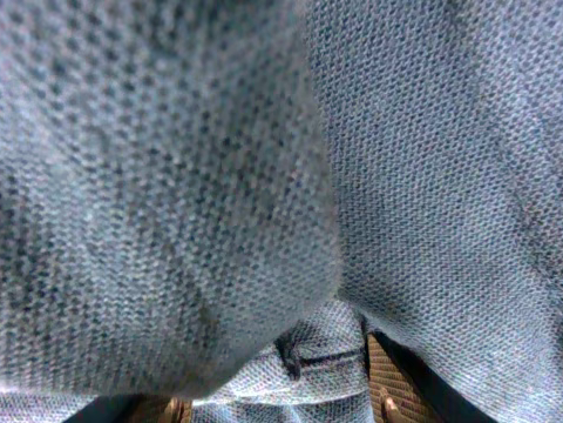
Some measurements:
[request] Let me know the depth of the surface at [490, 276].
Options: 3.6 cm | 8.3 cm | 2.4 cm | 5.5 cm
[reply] 8.3 cm
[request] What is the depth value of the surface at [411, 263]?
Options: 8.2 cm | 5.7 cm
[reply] 8.2 cm
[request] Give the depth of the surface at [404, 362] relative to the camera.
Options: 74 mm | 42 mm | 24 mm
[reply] 74 mm
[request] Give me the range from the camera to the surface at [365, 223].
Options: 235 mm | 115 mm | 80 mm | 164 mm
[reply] 80 mm
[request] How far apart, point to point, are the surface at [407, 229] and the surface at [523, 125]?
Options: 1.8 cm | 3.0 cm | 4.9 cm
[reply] 3.0 cm
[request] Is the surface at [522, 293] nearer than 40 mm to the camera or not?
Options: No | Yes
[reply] No
